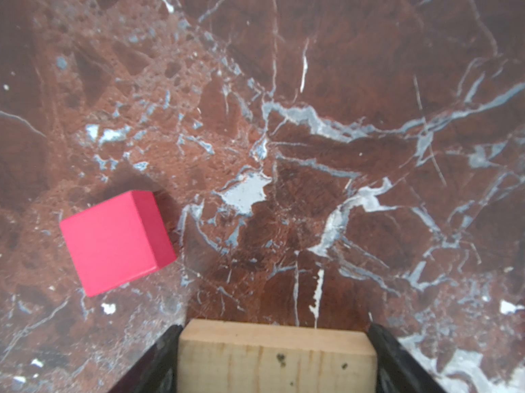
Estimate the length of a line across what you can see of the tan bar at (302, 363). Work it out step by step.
Physical size ~ 7.4 cm
Opposite edges: (178, 363), (376, 363)
Apparent size = 376 - 178 = 198 px
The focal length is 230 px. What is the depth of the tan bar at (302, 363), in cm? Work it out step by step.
Distance from the camera = focal length * physical size / apparent size = 230 * 7.4 / 198 = 8.6 cm
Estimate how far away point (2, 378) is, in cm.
10.6
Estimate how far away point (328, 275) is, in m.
0.098
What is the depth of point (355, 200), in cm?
9.7
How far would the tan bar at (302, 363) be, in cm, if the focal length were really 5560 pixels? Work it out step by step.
Distance from the camera = focal length * physical size / apparent size = 5560 * 7.4 / 198 = 207.8 cm
